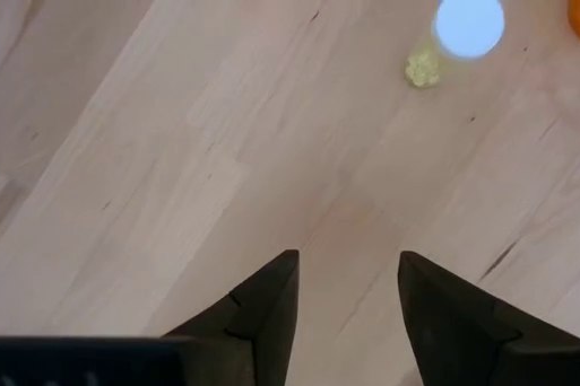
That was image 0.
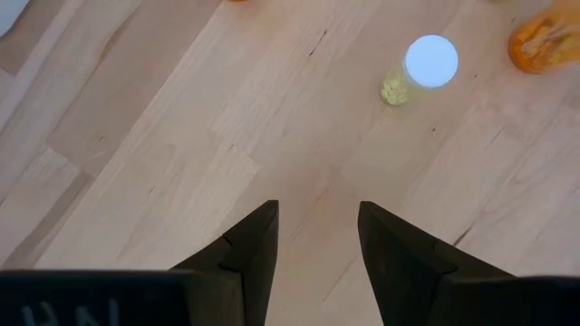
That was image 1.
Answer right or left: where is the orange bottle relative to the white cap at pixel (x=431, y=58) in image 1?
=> right
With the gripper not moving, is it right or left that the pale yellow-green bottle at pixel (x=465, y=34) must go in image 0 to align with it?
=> left
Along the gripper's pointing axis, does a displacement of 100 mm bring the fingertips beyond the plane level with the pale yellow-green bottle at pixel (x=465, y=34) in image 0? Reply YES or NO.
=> YES
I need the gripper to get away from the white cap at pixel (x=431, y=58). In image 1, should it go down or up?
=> down
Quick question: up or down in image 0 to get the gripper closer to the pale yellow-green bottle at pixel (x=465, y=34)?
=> up
